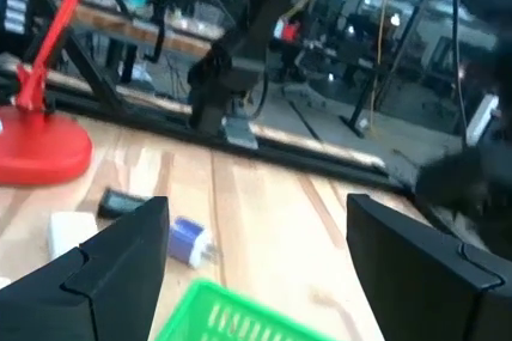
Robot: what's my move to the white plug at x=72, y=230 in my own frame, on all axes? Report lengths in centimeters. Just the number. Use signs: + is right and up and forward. -13.5, -11.2, 16.9
